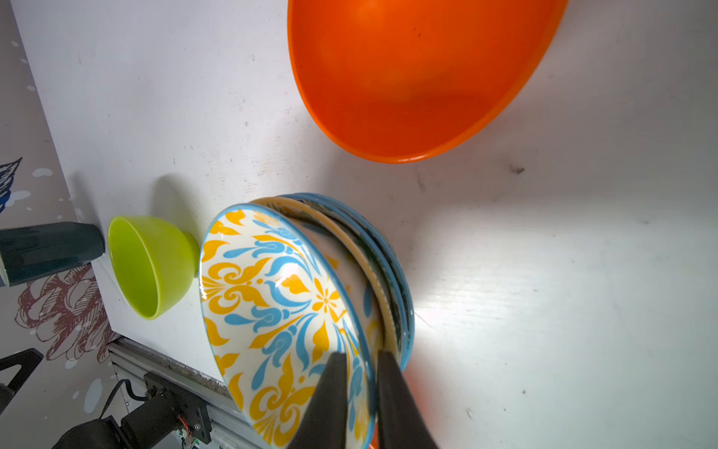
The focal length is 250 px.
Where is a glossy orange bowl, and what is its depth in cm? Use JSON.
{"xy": [410, 70], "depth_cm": 14.1}
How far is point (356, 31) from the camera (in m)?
0.136
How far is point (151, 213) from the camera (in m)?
0.348
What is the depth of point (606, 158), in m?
0.119
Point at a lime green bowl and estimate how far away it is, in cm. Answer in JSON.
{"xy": [153, 251], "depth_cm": 24.9}
